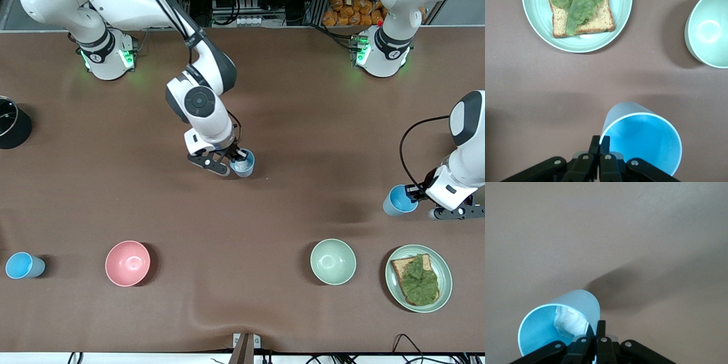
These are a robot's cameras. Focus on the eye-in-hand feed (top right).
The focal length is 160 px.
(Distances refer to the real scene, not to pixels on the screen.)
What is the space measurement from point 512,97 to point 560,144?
0.14m

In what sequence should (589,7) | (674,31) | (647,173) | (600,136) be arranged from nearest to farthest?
(647,173), (600,136), (589,7), (674,31)

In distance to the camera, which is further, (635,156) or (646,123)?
(646,123)

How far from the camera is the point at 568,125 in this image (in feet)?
1.16

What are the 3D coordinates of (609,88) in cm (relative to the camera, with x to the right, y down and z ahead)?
(0.6, -0.5, 33.9)

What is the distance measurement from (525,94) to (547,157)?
150mm

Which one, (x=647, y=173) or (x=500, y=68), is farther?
(x=500, y=68)

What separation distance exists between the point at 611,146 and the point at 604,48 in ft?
0.65

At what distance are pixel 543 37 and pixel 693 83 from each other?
314 mm

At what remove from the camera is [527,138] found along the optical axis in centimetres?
36.0

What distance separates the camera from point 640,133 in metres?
0.22

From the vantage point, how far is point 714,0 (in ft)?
0.92

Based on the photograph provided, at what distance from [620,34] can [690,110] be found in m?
0.22

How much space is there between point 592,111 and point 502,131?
0.20m

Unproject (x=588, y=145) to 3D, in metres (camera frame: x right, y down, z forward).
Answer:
(-0.039, 0.121, 0.360)

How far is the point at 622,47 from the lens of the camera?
1.067ft

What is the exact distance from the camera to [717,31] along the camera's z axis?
0.31m

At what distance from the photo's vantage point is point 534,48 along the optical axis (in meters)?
0.33

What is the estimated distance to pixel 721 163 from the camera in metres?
0.36

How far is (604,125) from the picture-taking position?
0.544ft

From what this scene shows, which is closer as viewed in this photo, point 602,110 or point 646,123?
point 646,123

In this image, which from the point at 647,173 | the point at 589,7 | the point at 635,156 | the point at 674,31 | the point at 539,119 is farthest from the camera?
the point at 539,119

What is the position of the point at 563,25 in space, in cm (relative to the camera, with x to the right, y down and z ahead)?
(-8.0, -12.1, 29.7)
